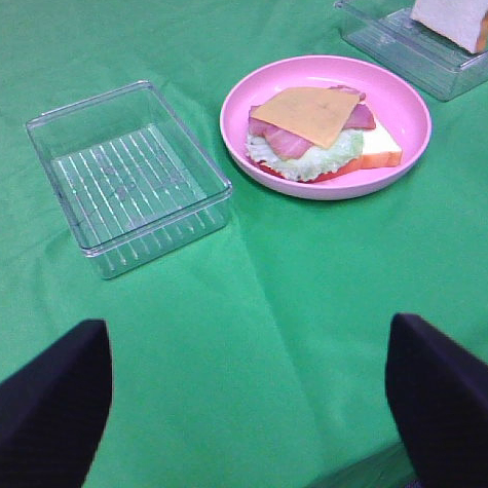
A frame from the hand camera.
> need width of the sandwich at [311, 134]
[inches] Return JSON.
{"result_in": 5.6}
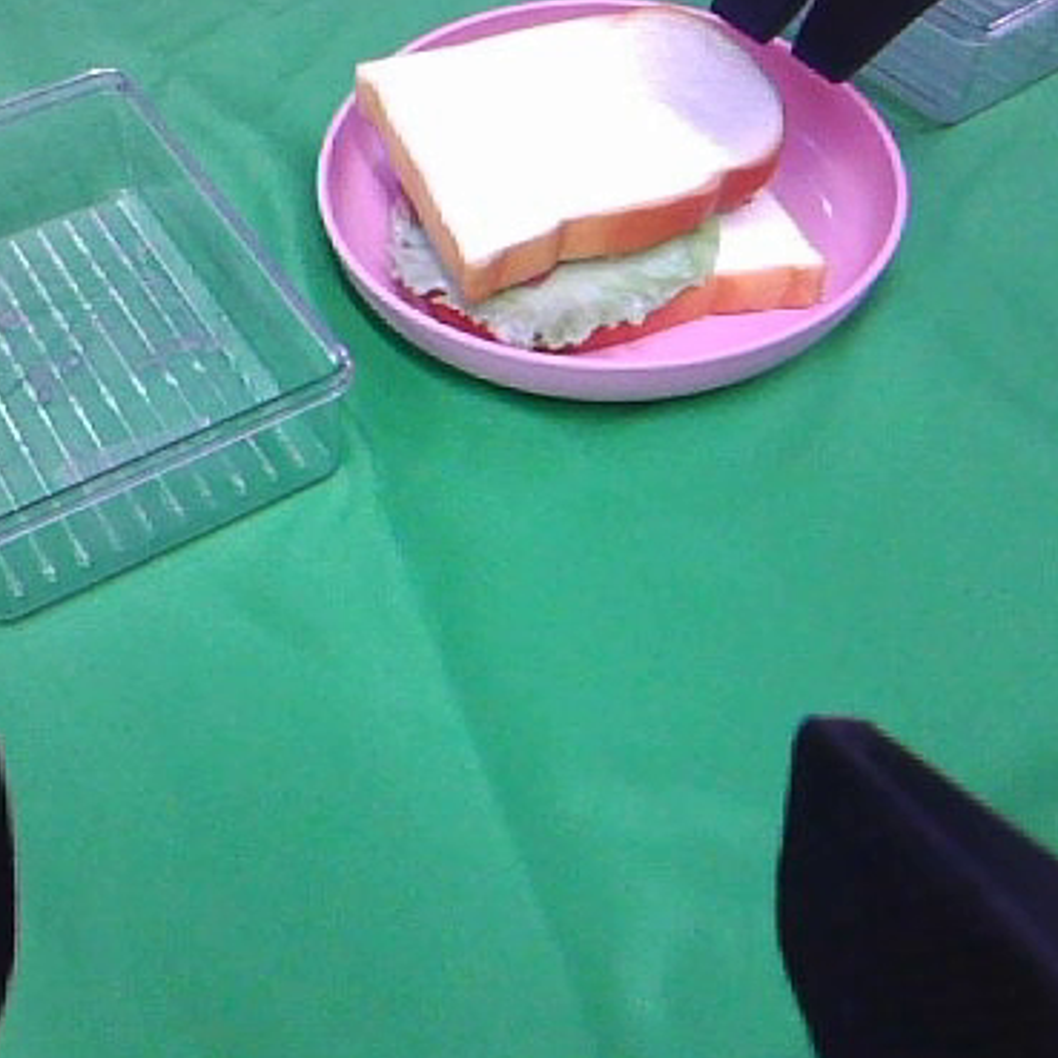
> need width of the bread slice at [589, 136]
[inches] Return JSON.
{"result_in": 5.5}
